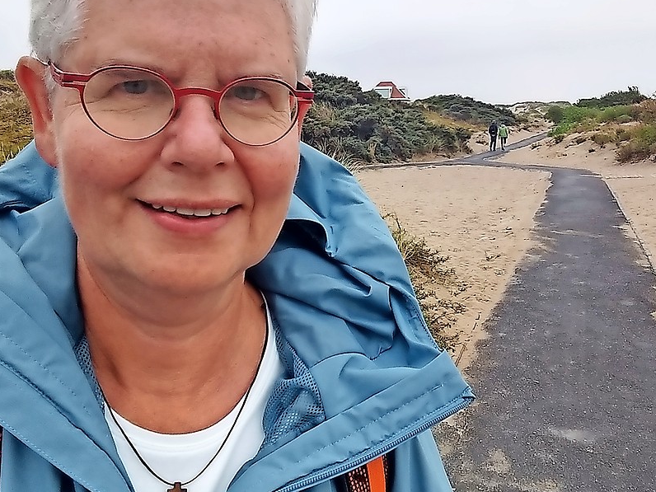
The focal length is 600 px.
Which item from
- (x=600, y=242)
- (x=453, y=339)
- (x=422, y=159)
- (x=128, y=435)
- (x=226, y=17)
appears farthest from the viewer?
(x=422, y=159)

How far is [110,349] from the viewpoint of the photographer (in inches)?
50.9

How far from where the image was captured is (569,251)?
869cm

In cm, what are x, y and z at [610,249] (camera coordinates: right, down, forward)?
(417, 4, 877)

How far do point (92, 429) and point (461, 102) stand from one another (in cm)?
5319

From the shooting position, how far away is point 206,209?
3.63 feet

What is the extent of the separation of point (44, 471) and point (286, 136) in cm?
71

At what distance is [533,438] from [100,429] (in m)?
3.69

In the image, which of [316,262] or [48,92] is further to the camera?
[316,262]

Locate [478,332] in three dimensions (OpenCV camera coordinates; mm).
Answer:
(1482, 842, 5944)

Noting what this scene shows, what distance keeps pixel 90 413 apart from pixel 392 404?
1.93 ft

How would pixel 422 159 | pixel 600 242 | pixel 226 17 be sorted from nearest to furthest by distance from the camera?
pixel 226 17 < pixel 600 242 < pixel 422 159

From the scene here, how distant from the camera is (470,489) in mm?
3707

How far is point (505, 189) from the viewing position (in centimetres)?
1568

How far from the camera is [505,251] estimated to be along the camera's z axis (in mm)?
8959

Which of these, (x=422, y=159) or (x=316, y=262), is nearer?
(x=316, y=262)

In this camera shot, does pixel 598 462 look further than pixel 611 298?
No

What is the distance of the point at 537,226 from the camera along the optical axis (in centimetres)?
1063

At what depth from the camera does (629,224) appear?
10.5 meters

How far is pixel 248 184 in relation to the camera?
3.78 ft

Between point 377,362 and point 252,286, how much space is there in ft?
1.28

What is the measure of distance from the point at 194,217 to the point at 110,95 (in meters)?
0.26

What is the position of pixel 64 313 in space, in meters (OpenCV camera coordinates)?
(-0.54, 0.14, 1.28)
